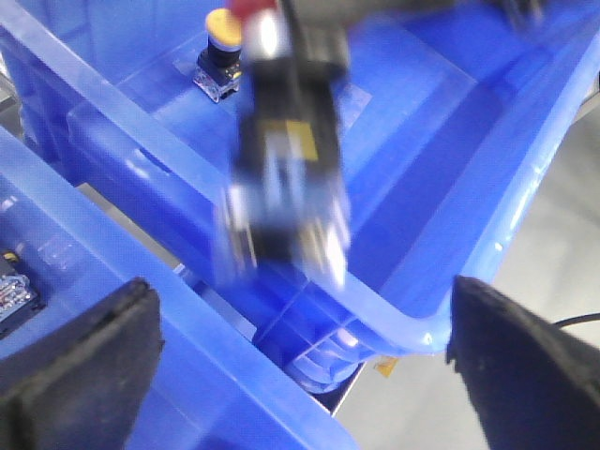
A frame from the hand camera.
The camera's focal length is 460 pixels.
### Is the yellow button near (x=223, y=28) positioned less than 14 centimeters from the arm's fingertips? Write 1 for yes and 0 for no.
0

